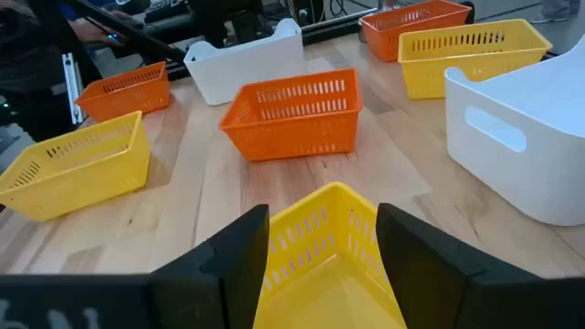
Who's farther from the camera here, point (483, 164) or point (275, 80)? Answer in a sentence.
That would be point (275, 80).
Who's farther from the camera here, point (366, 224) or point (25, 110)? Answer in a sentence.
That would be point (25, 110).
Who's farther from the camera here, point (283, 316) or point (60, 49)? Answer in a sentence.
That would be point (60, 49).
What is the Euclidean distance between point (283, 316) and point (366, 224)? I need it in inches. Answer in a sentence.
My estimate is 3.3 inches.
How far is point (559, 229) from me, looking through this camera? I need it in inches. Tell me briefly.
Somewhere near 8.4 inches.
